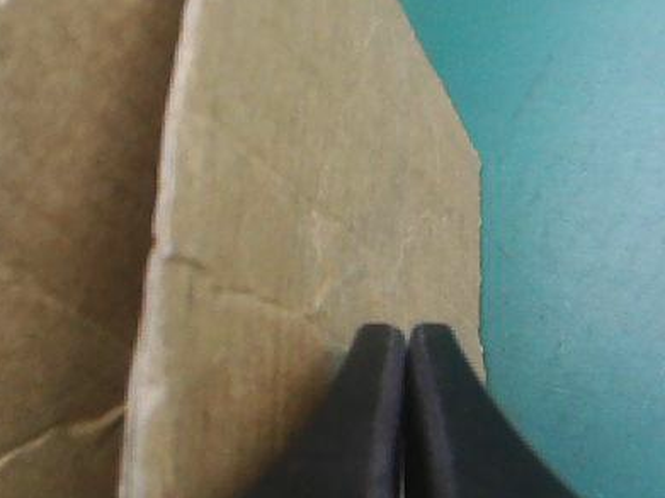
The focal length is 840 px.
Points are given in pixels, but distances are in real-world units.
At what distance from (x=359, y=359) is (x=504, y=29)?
7.34 inches

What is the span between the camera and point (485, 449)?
0.087 metres

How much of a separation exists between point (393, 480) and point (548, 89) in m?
0.193

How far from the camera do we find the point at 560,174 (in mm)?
250

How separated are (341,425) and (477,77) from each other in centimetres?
19.3

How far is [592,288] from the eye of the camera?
0.792ft

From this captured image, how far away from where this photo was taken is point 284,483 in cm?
8.2

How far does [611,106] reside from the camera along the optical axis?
24.9cm

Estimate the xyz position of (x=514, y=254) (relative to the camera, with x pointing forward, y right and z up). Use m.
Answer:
(0.250, 0.055, -0.002)

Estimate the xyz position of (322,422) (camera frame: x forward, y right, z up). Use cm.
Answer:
(9.3, -0.1, -1.8)

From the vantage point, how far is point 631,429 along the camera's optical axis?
232 mm

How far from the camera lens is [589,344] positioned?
239mm

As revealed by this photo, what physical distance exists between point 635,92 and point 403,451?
7.11 inches

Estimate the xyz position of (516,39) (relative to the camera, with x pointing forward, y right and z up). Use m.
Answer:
(0.262, 0.059, 0.067)

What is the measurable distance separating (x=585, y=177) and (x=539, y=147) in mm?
17

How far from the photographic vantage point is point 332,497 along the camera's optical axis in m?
0.079

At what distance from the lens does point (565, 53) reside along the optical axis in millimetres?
256

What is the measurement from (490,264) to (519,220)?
1.6 cm
